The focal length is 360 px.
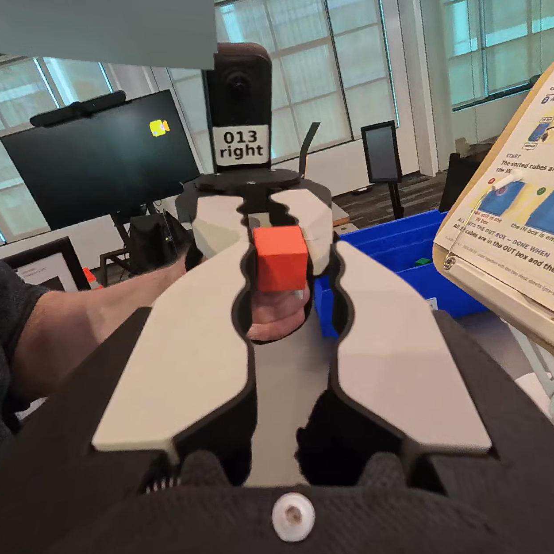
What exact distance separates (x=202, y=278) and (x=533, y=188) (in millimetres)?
277

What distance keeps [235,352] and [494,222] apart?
28.3 cm

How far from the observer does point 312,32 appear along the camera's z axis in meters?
4.619

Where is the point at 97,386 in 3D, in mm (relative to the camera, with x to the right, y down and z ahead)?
(-36, 22, 75)

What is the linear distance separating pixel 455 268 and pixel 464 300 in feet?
0.815

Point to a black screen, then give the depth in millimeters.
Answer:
(90,175), 3579 millimeters

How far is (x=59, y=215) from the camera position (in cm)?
370.3

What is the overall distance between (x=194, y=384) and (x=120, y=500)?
0.074 feet

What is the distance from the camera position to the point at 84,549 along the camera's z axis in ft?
0.158

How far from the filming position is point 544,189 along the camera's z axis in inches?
9.93

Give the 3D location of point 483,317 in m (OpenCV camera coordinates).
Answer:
(0.294, 0.057, 0.489)

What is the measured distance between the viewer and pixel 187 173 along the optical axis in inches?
144.16

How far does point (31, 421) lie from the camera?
0.069m

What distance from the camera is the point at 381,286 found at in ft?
0.332

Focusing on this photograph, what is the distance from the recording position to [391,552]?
46mm
